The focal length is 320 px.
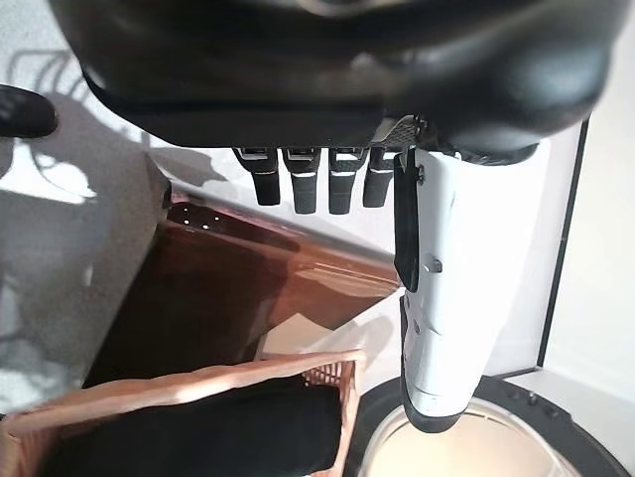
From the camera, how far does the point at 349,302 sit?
1.245 ft

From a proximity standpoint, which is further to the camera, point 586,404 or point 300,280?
point 586,404

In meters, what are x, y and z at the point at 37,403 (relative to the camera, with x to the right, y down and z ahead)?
(-0.444, 0.261, 0.495)

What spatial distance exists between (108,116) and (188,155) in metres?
0.121

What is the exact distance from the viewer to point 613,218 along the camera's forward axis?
44.78 inches

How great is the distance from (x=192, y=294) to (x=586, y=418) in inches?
53.59

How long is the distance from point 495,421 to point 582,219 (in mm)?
1111

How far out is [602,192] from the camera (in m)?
1.146

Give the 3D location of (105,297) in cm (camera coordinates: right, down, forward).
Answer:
(-35.5, 10.2, 52.2)

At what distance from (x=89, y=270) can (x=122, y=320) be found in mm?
270

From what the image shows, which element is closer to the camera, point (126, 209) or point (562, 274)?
point (126, 209)

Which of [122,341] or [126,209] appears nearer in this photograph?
[122,341]

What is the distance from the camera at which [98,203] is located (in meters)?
0.500

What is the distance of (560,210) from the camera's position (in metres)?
1.246

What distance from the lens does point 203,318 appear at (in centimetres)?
32.2

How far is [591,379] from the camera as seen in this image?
1.278m

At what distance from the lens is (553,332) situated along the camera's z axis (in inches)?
52.65

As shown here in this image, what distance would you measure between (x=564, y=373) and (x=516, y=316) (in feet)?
1.301

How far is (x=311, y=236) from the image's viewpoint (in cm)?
30.0

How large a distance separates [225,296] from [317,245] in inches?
3.91

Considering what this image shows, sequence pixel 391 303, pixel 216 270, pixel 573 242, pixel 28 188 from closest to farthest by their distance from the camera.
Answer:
pixel 216 270 → pixel 28 188 → pixel 391 303 → pixel 573 242

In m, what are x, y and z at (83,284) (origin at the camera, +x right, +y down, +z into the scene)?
(-0.377, 0.078, 0.504)

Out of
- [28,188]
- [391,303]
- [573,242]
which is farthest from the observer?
[573,242]
